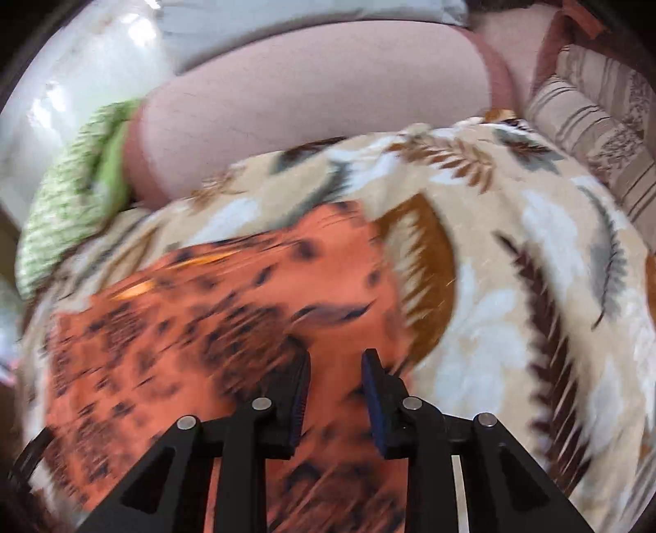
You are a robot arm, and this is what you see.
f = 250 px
Depth estimate for the garment at <197, 329>, please. (Unit: millimeters)
169 mm

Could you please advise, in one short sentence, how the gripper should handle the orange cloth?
Please pinch a loose fold or edge of the cloth gently and lift it slowly so it doesn't snag.

Is the pink bolster at <311, 119> more than 190 mm from where the picture was taken?
yes

Would the spot at pixel <354, 95> be farther from the viewpoint than the spot at pixel <129, 364>?
yes

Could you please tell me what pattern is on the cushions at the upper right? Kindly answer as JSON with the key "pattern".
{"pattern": "stripes"}

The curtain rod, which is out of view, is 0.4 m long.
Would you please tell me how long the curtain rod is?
It is 0.4 m long.

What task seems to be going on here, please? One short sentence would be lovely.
The gripper seems to be handling the fabric items on a bed or sofa, perhaps to tidy or fold them.

For the log: distance between the spot at pixel <511, 270> and the pink bolster at <311, 119> (millimeters)?
350 mm

